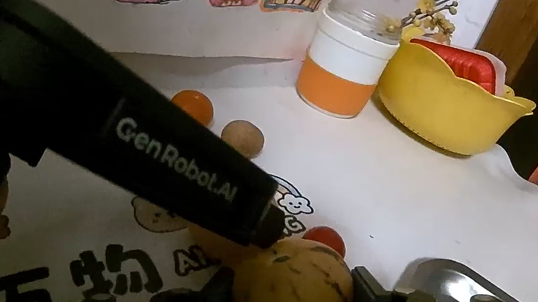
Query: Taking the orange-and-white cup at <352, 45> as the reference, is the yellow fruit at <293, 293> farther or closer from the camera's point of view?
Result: Closer
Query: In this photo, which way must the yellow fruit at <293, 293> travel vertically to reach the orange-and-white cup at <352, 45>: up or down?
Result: Up
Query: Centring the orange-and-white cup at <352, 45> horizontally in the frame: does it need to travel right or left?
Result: Left
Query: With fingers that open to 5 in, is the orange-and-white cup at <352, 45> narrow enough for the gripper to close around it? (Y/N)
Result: Y
